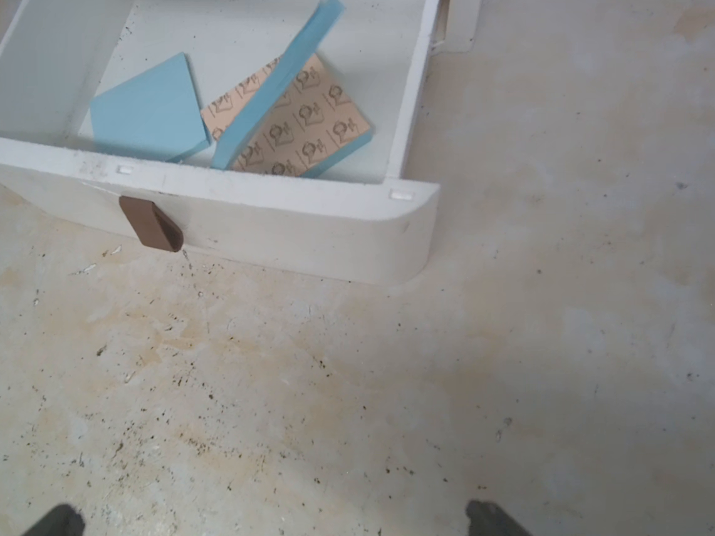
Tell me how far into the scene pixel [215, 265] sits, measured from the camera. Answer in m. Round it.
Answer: 0.24 metres
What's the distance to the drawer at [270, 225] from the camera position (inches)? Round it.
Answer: 7 inches
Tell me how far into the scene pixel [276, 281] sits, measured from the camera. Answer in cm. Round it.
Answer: 23 centimetres
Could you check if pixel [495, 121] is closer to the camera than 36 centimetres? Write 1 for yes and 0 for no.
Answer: 1
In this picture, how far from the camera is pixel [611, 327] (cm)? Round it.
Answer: 21 centimetres
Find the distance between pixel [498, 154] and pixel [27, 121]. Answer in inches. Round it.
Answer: 11 inches
